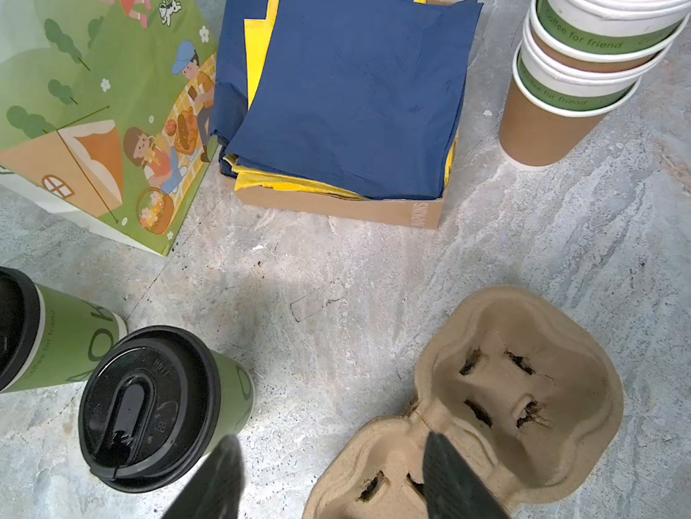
1. After rotating the photo 90 degrees clockwise, is the brown pulp cup carrier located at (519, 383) higher or lower than the black lid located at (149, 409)?
Lower.
2. Cutting the print down the middle and keeping only the right piece, would you still have most of the brown pulp cup carrier?
Yes.
3. If the goal is to get the black lid farther from the photo's vertical midline, should I tap its right or left side?
Right.
